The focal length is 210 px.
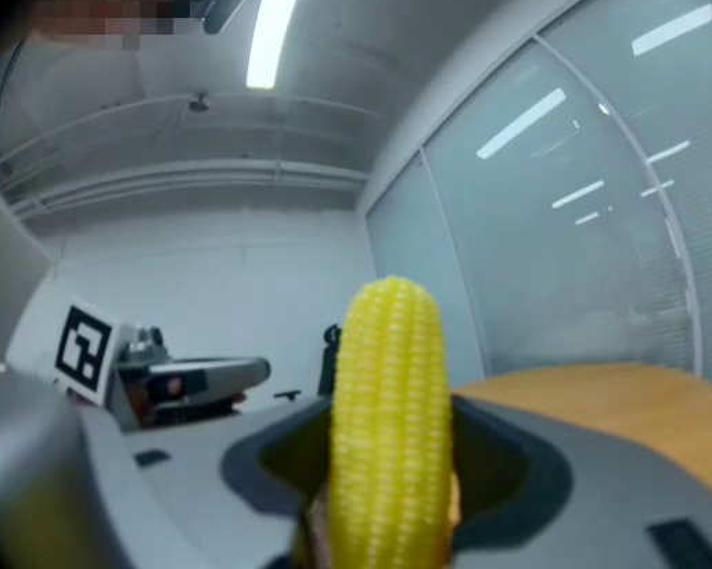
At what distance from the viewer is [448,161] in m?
1.23

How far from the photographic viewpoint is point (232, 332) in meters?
1.91

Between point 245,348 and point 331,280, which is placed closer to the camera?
point 245,348

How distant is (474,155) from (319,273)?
5.943ft

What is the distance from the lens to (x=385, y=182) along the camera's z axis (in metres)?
1.94

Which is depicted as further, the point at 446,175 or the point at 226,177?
the point at 226,177

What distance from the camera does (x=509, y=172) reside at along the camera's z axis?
2.795 ft

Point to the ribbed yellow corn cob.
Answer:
[387, 461]

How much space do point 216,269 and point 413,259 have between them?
1.95m

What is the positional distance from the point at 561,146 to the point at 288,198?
8.534 ft

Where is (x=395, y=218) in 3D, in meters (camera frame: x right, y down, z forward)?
(0.357, -0.626, 1.890)

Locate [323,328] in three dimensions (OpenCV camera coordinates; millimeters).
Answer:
(-345, 457, 2155)

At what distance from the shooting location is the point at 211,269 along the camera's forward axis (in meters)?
2.01

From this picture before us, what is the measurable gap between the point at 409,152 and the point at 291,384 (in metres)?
2.36

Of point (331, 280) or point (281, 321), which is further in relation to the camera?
point (331, 280)

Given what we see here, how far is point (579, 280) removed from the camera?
58.4cm

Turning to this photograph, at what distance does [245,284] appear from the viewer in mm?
2072

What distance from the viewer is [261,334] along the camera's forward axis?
1.98 metres
